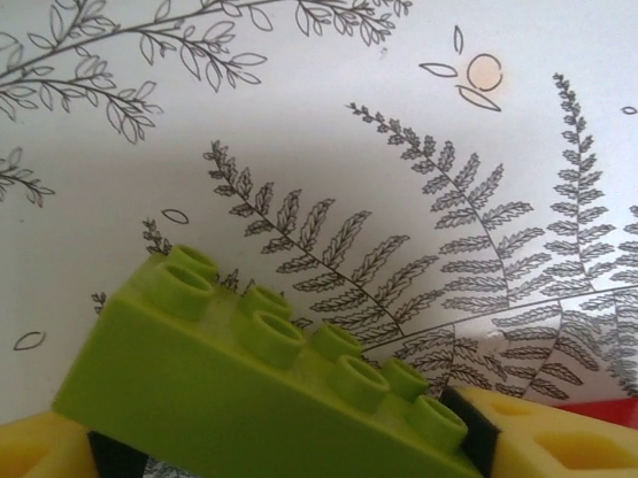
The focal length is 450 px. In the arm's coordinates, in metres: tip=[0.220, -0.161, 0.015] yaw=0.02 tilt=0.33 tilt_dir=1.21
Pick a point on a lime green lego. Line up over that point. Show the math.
Lime green lego: pixel (281, 400)
Where the gripper would land: (293, 409)
Error right in the image: about -0.005 m
Error up in the image: about 0.017 m
Image right, in the arm's axes = (cos(yaw), sin(yaw)) = (cos(0.02), sin(0.02)) = (1.000, 0.020)
Image up, in the arm's axes = (-sin(yaw), cos(yaw)) = (-0.020, 1.000)
Move = error right * image right + error up * image up = -0.005 * (1.000, 0.020) + 0.017 * (-0.020, 1.000) = (-0.005, 0.017) m
Goal = tip + move = (0.220, -0.161) + (-0.005, 0.017) = (0.215, -0.144) m
Distance to move = sqrt((-0.005)^2 + 0.017^2) = 0.018 m
Lined up already (within 0.02 m)? 0.018 < 0.02, so yes
